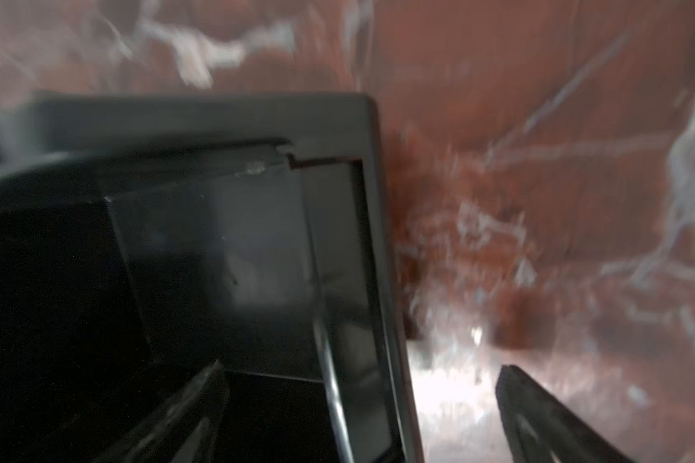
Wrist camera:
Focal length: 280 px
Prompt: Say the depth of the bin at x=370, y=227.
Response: 0.080 m

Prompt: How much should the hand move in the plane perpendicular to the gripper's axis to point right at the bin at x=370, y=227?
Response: right 0.004 m, up 0.049 m

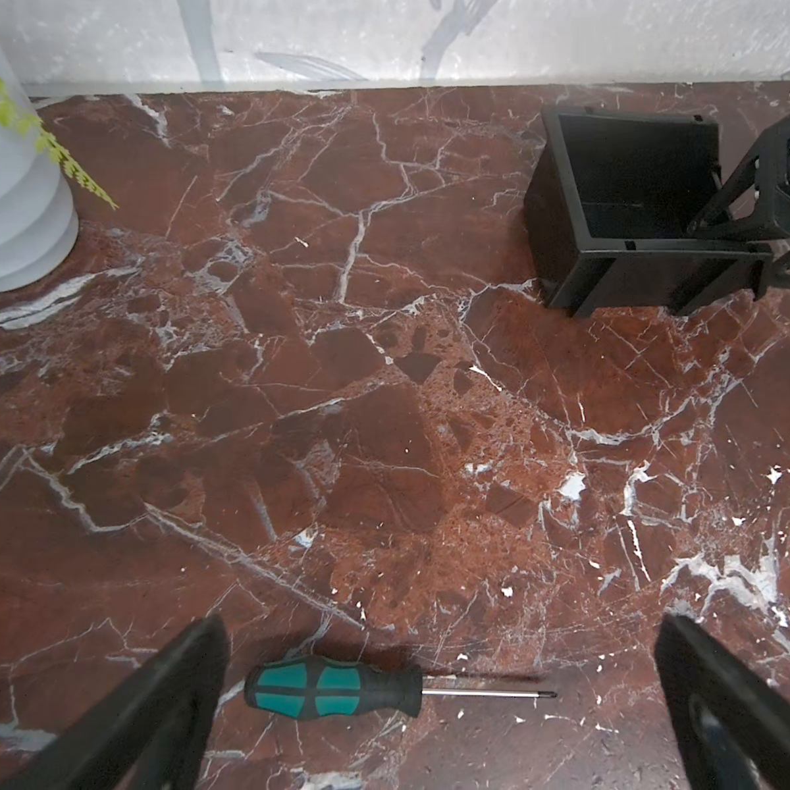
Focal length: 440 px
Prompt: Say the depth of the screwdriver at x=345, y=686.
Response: 0.217 m

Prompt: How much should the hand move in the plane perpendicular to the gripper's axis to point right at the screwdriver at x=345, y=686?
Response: left 0.045 m, down 0.130 m

